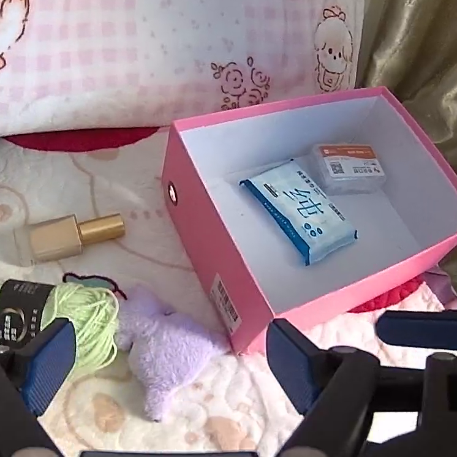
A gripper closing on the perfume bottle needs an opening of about 3.8 cm.
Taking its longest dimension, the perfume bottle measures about 10.9 cm.
